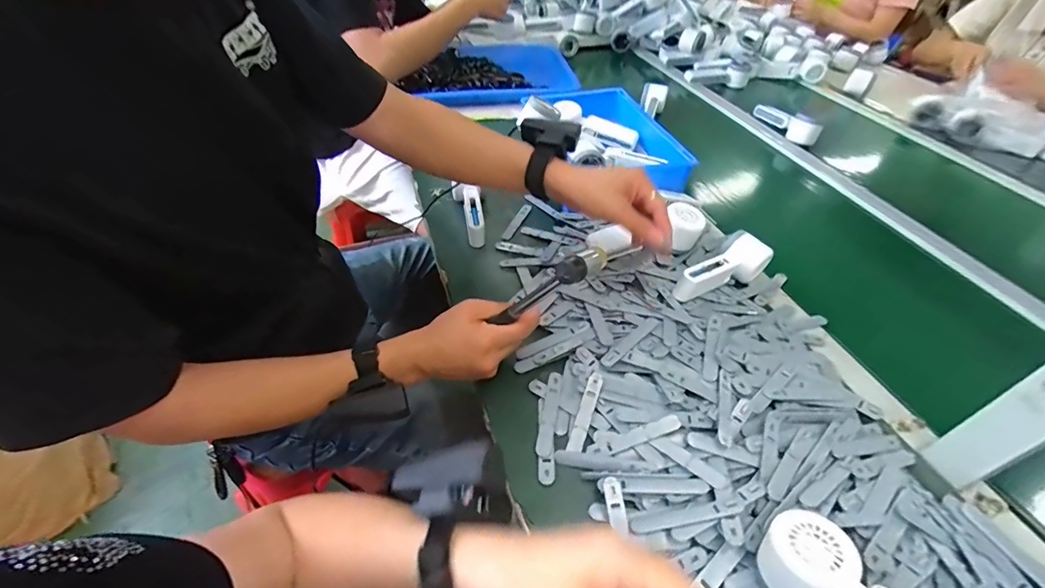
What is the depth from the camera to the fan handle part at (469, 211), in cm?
67.5
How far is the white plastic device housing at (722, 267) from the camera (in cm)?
57.7
